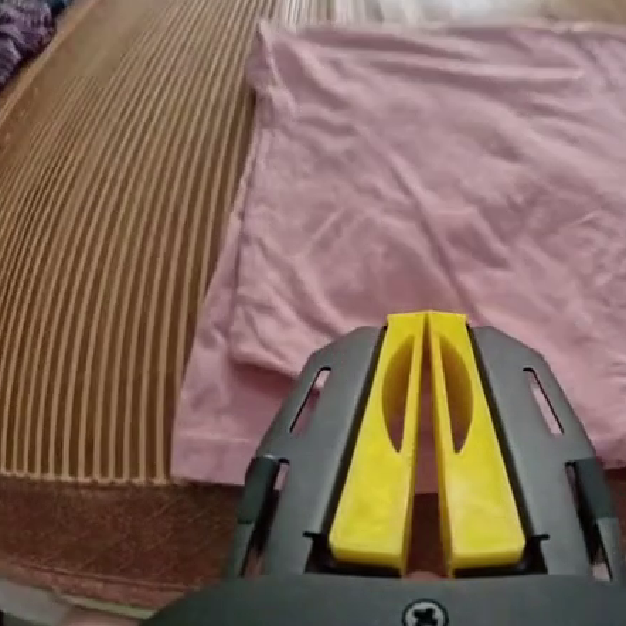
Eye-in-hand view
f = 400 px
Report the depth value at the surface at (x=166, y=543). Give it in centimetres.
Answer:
30.3 cm
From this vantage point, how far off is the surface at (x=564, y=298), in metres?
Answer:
0.318 m
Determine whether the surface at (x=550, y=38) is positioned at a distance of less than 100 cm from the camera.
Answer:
yes
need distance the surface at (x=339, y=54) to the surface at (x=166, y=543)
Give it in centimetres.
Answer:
63.0 cm
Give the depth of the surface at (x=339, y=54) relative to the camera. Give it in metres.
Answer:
0.521 m
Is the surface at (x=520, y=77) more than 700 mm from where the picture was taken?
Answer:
no
